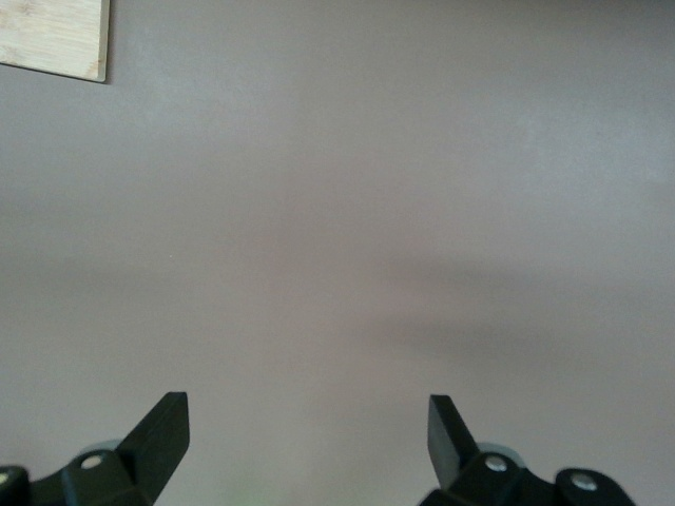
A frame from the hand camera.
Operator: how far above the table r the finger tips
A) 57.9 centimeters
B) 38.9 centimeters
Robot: B)
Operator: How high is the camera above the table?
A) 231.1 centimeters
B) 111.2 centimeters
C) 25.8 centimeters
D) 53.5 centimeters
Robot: D)
